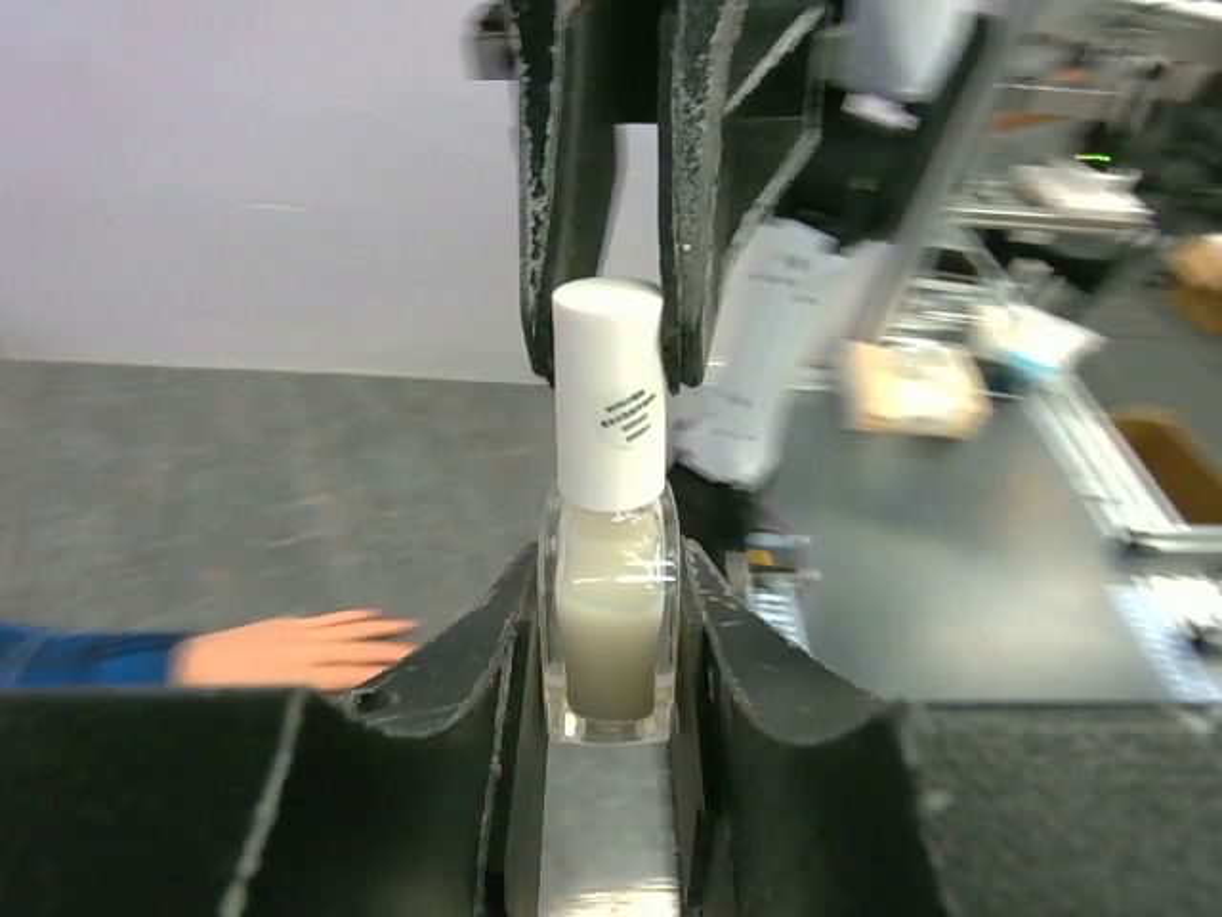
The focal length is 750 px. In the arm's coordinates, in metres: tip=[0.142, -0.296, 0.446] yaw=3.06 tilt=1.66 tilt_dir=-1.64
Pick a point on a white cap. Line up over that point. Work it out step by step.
White cap: at (608, 392)
Going straight down, the gripper lands at: (613, 554)
Offset right in the image ~ -0.005 m
Offset up in the image ~ -0.014 m, after correcting for the viewing angle (in raw pixels, the point is above the landing spot)
Image right, in the arm's axes = (cos(yaw), sin(yaw)) = (cos(3.06), sin(3.06)) = (-0.997, 0.082)
Image up, in the arm's axes = (-sin(yaw), cos(yaw)) = (-0.082, -0.997)
Move = offset right * image right + offset up * image up = -0.005 * (-0.997, 0.082) + (-0.014) * (-0.082, -0.997) = (0.006, 0.014) m
Target = tip + move = (0.142, -0.296) + (0.006, 0.014) = (0.148, -0.282) m
Length of the move = sqrt(0.006**2 + 0.014**2) = 0.015 m
Already lined up (within 0.02 m)? 0.015 < 0.02, so yes
